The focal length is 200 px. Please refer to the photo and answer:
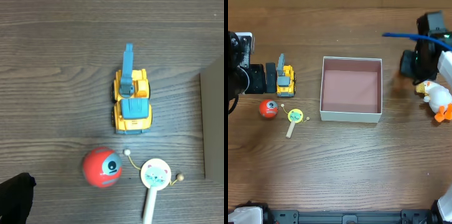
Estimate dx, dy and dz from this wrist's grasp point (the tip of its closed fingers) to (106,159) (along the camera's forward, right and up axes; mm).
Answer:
(189, -16, -32)

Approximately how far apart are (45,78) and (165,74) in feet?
0.69

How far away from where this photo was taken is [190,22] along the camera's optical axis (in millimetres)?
379

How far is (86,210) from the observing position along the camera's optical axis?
325 millimetres

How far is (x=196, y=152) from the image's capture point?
33.9 cm

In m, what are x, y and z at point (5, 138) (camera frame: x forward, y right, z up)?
(0.345, -0.171, -0.043)

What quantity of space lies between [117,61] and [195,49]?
150 millimetres

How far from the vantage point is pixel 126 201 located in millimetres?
327

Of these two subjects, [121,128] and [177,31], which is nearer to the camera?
[121,128]

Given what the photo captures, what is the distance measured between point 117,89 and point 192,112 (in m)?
0.14

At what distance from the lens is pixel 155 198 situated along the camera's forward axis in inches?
12.85

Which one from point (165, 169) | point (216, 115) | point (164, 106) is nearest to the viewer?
point (216, 115)

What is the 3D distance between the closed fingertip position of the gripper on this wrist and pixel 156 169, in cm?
24.7

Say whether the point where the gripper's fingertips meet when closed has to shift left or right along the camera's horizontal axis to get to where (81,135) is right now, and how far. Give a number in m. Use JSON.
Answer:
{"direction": "left", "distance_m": 0.058}

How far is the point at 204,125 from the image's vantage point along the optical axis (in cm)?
33.7

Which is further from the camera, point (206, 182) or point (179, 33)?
point (179, 33)

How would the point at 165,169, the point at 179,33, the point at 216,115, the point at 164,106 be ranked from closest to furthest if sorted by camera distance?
the point at 216,115
the point at 165,169
the point at 164,106
the point at 179,33

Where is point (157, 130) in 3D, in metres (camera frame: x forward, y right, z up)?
(0.345, 0.080, -0.033)

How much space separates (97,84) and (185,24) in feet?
0.68

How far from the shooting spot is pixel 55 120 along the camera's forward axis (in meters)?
0.35

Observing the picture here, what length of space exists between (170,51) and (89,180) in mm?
266

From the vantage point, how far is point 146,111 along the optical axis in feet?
0.93

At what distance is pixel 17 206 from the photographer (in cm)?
8.7

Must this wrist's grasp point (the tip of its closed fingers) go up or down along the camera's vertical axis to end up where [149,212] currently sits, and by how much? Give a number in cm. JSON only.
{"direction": "down", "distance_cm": 12.3}

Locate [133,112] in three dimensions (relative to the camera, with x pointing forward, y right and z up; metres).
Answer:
(0.282, 0.031, 0.000)

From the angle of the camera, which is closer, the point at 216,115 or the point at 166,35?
the point at 216,115

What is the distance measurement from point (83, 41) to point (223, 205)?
37.7 centimetres
